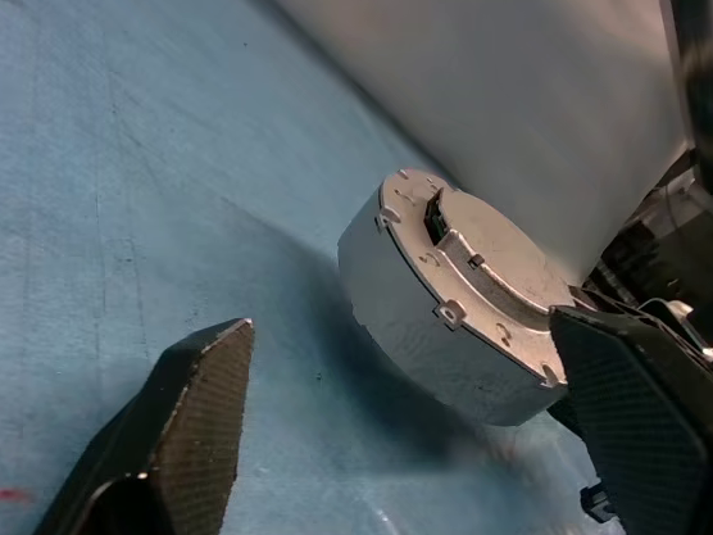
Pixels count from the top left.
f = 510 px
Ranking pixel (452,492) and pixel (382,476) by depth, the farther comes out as pixel (452,492).
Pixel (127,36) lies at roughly 8.1 inches from the camera.
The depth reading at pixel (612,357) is 3.2 inches.
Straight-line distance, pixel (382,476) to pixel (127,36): 7.7 inches.
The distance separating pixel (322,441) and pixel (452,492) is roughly 2.5 inches.
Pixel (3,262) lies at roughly 4.1 inches from the camera.
